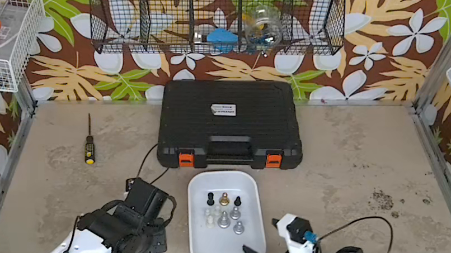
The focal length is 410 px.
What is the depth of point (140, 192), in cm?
66.7
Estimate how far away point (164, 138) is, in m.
1.06
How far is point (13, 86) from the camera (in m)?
0.82
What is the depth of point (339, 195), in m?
1.04
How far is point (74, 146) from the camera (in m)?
1.12
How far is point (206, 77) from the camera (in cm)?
119.6
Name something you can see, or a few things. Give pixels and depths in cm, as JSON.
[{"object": "black tool case", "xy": [222, 122], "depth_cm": 110.7}, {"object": "yellow black screwdriver", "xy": [89, 143], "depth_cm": 111.2}]
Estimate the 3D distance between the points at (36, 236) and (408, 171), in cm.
95.4
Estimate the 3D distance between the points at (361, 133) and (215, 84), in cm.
44.0
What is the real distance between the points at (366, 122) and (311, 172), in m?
0.28
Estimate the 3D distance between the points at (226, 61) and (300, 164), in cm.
35.3
